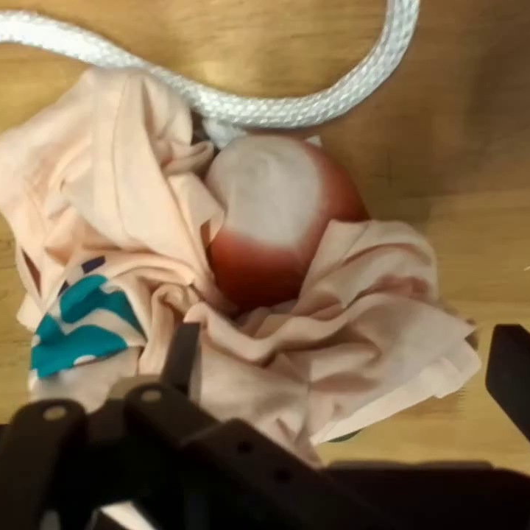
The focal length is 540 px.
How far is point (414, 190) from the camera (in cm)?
26.9
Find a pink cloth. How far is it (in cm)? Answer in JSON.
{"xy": [326, 359], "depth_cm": 18.9}
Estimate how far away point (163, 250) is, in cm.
22.0
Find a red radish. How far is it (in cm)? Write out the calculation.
Pixel: (280, 185)
Endpoints: (214, 273), (324, 152)
Span in pixels = √((324 − 214)² + (273 − 152)²) = 164 px
True span ≈ 6.8 cm
Distance = focal length × true span / span in pixels = 540 × 6.8 / 164 = 22.4 cm
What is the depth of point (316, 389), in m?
0.187
